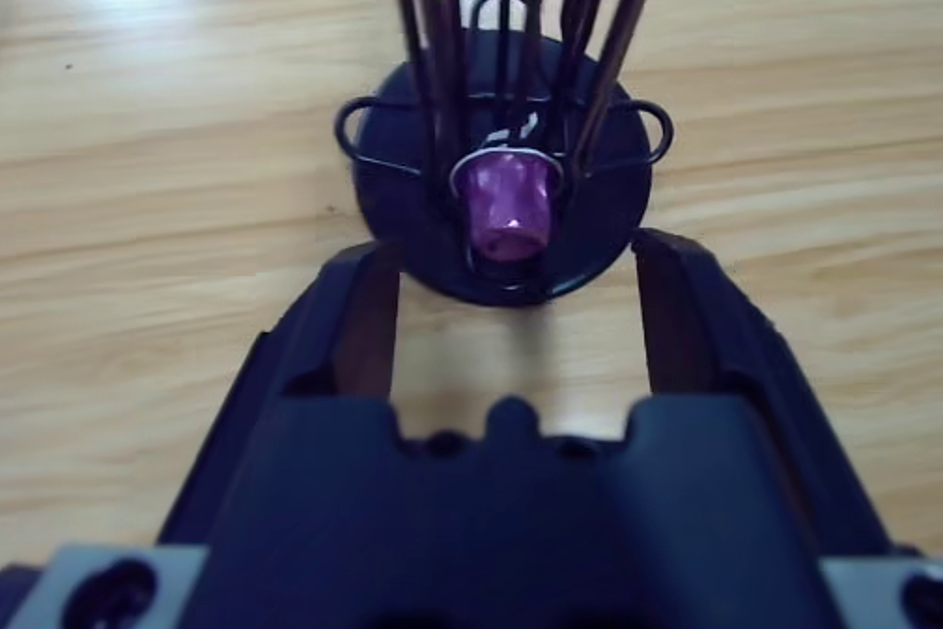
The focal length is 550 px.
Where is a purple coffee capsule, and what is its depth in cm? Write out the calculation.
Position in the image: (505, 187)
Opposite edges: (506, 148), (506, 262)
Span in pixels = 262 - 148 = 114 px
True span: about 3.6 cm
Distance from the camera = focal length * true span / span in pixels = 550 * 3.6 / 114 = 17.4 cm
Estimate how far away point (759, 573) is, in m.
0.051
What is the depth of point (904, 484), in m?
0.193
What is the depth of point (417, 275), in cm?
19.5
